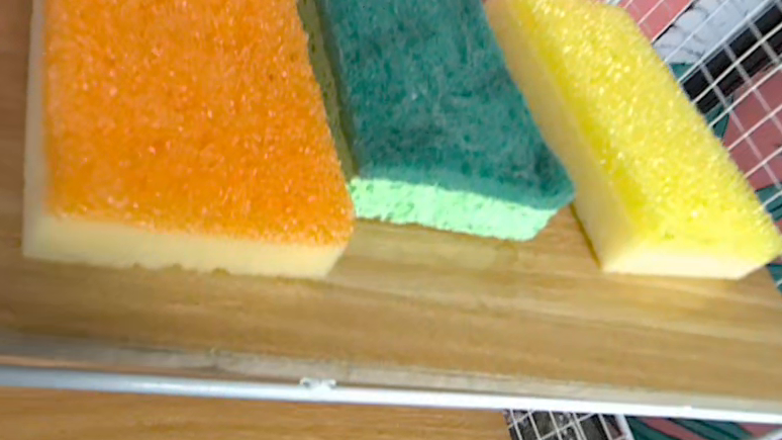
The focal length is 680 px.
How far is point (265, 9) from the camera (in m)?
0.18
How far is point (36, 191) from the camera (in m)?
0.13
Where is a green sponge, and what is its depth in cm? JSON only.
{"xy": [445, 152], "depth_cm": 18.0}
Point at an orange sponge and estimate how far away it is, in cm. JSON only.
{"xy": [182, 160], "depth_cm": 14.2}
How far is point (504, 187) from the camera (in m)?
0.18
